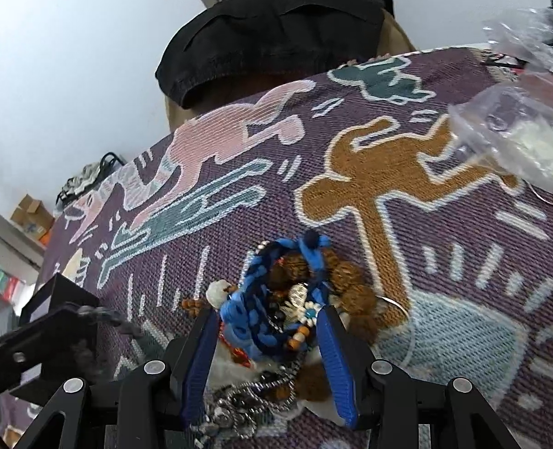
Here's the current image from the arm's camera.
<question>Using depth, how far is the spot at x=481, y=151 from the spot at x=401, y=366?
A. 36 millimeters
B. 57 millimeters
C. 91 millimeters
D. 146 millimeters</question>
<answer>D</answer>
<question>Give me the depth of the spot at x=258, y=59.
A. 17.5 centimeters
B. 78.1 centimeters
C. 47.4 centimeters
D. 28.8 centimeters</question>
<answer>C</answer>
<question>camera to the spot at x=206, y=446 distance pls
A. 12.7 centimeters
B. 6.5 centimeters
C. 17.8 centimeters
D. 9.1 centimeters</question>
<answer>A</answer>
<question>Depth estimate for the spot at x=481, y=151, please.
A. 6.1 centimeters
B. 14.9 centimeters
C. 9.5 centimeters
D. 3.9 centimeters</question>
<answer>B</answer>
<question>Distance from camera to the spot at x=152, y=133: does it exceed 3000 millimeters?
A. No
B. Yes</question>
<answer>A</answer>
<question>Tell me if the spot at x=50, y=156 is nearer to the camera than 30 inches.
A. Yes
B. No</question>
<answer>B</answer>
